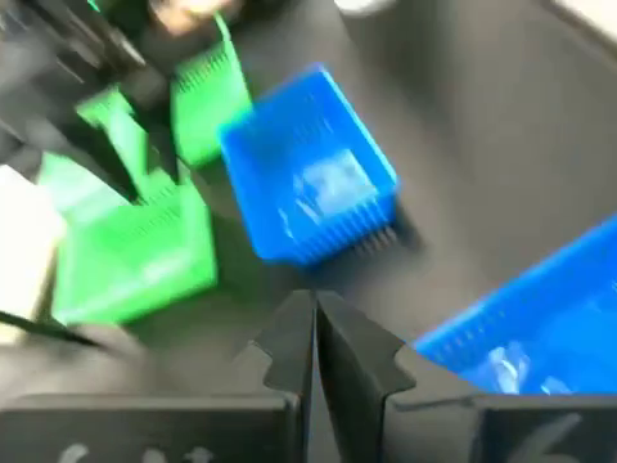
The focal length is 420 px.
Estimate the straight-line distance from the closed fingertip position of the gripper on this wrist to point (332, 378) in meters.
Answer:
0.027

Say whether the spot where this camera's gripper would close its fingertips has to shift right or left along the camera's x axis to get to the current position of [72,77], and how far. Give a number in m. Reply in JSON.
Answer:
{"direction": "left", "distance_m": 0.132}

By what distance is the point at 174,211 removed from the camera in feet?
1.401

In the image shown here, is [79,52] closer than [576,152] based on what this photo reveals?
Yes

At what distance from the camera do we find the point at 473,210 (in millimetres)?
317

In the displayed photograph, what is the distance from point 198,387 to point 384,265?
182 millimetres

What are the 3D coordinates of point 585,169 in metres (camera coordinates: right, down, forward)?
(0.190, -0.043, 0.300)

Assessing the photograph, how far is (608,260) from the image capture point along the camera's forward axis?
0.796 feet

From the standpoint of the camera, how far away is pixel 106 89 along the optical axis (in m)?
0.255

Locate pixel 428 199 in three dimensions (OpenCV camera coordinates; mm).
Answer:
(93, -25, 335)

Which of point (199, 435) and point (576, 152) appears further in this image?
point (576, 152)

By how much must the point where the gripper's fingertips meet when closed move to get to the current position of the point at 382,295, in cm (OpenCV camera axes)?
(5.3, 2.7, 20.4)

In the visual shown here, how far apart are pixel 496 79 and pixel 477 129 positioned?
5.2 cm

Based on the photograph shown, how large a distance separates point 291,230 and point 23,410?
0.337 metres

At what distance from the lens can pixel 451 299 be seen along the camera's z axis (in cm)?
29.4

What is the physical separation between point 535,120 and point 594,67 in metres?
0.059

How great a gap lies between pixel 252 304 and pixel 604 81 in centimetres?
31.9

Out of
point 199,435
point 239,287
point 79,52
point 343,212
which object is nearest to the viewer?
point 199,435

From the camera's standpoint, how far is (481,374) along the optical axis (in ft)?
0.866

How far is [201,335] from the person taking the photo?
0.359 meters

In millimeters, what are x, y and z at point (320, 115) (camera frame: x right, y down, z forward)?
(11, -111, 400)

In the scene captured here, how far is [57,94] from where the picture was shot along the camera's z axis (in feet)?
0.724

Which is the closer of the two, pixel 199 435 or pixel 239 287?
pixel 199 435

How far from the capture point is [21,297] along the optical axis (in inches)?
18.92

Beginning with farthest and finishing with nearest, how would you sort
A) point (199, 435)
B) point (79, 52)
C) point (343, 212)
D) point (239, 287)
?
point (239, 287), point (343, 212), point (79, 52), point (199, 435)

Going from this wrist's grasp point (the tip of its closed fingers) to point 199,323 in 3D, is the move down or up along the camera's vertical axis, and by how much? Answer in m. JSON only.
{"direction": "down", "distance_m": 0.062}

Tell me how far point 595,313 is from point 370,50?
12.30 inches
